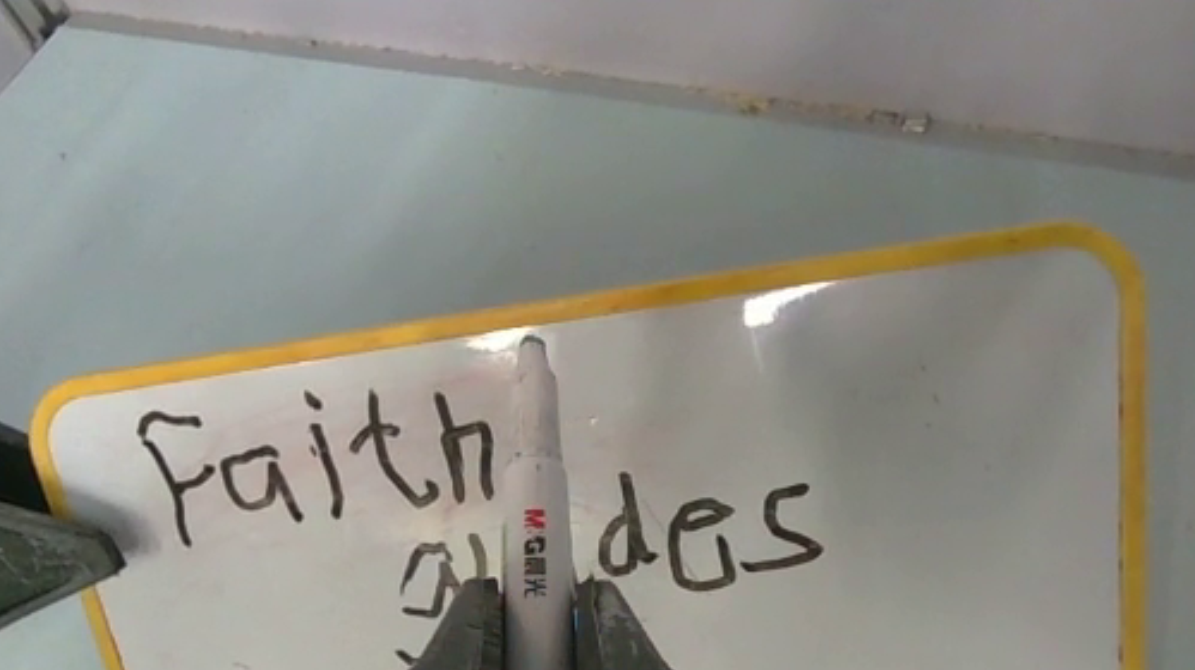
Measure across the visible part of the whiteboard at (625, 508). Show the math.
True span ≈ 29.6 cm
Edges: (58, 508), (1141, 508)
Apparent span = 1141 - 58 = 1083 px
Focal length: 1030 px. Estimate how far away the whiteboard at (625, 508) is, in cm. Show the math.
Distance = focal length × true span / apparent span = 1030 × 29.6 / 1083 = 28.2 cm
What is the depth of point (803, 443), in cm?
26.4
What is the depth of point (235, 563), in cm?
29.8
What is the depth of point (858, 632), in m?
0.279
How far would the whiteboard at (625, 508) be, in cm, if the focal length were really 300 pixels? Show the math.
Distance = focal length × true span / apparent span = 300 × 29.6 / 1083 = 8.2 cm
